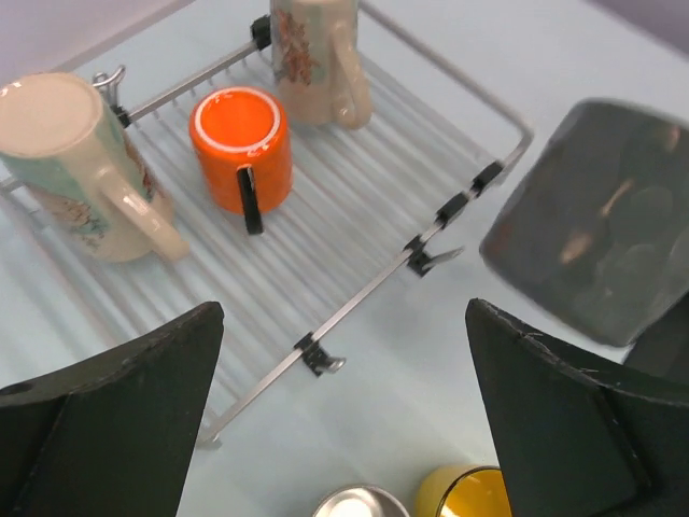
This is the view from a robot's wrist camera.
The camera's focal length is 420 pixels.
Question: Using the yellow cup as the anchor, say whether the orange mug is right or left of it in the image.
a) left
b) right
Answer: a) left

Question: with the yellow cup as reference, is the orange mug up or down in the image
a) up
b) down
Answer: a) up

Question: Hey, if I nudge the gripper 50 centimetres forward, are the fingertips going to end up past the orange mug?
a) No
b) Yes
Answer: b) Yes

